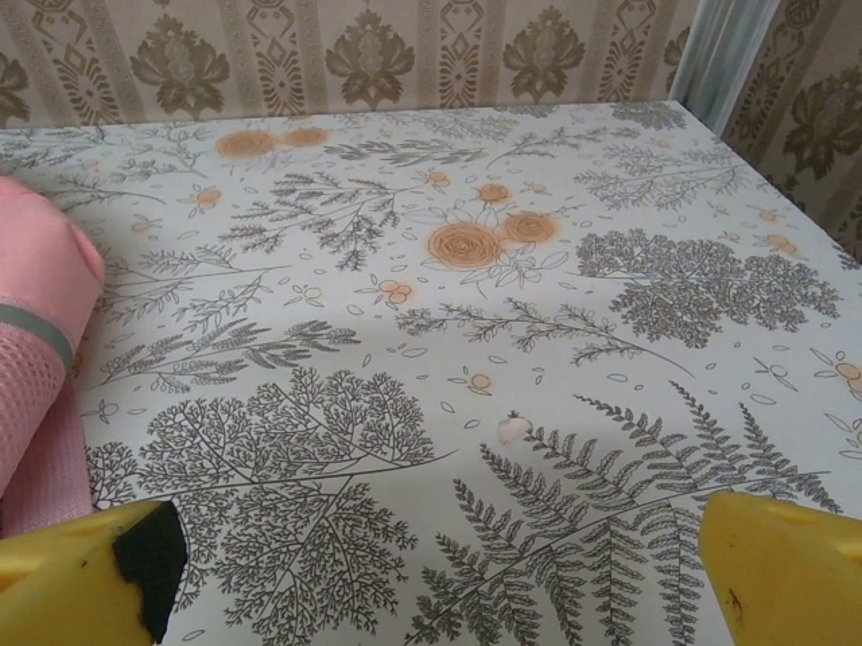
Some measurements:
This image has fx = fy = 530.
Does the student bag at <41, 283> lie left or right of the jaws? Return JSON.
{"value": "left"}
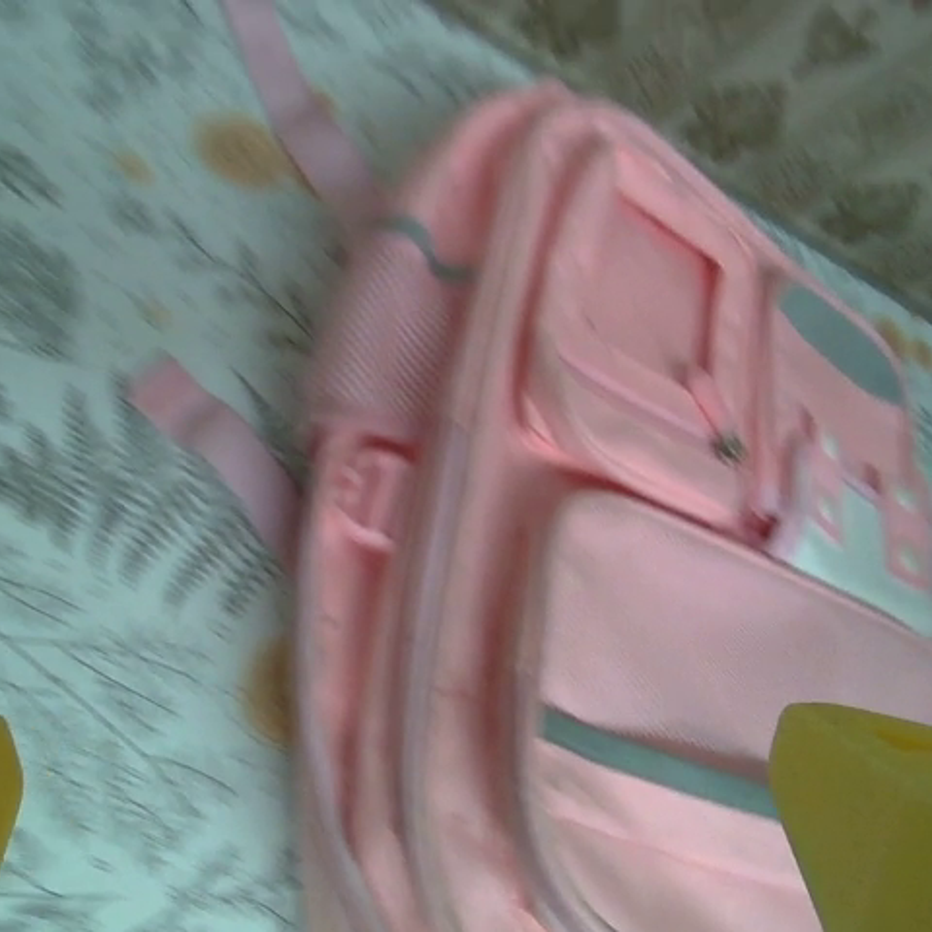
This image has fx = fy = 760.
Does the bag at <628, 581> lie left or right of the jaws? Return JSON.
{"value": "right"}
